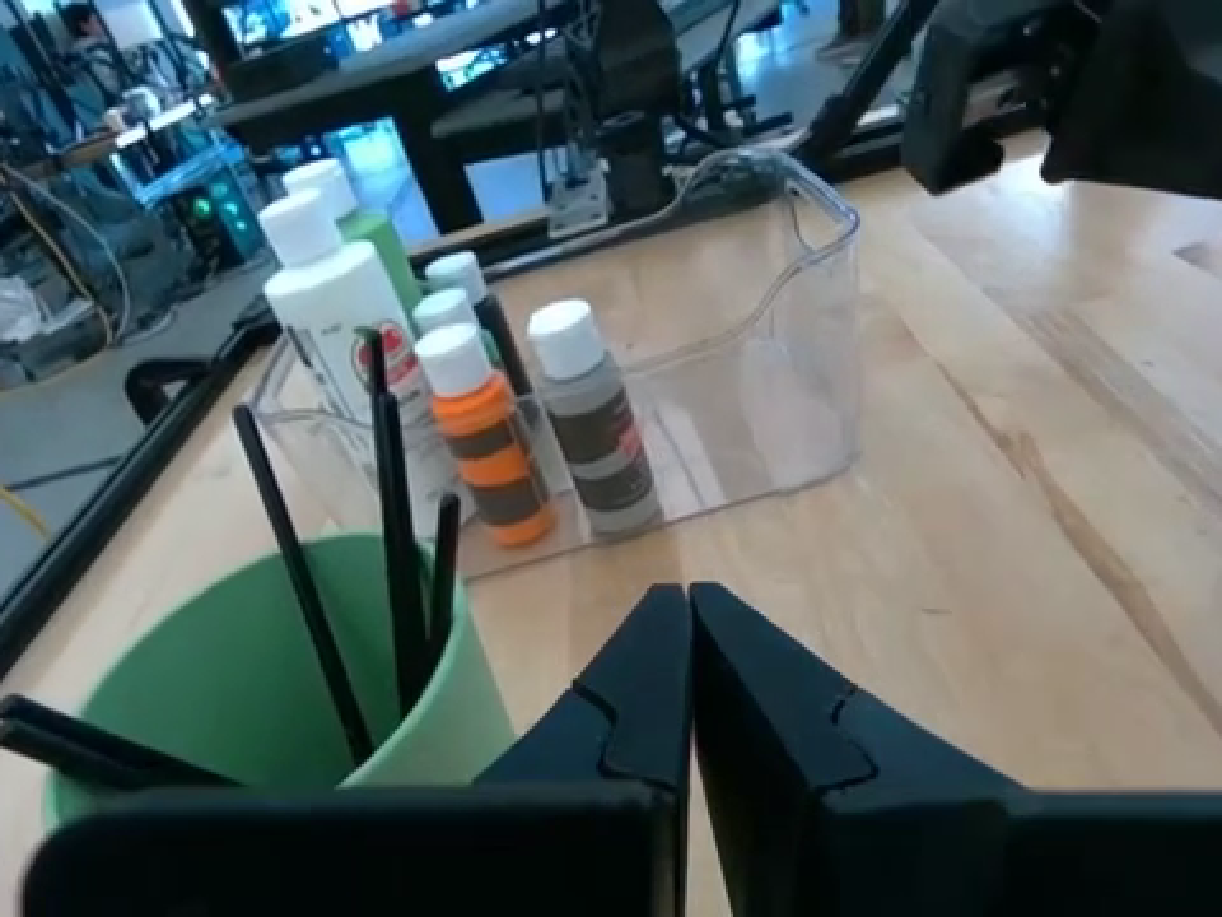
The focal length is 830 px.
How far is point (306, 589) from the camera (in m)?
0.202
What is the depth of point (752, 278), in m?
0.563
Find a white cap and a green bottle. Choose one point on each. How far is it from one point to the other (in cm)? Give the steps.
White cap: pixel (563, 334), depth ≈ 32.6 cm
Green bottle: pixel (322, 177), depth ≈ 36.5 cm
Difference in the image plane ≈ 13.4 cm
Depth difference = 36.5 − 32.6 = 3.9 cm
Total distance = √(difference in the image plane² + depth difference²) = √(13.4² + 3.9²) = 14.0 cm
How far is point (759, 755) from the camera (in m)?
0.071
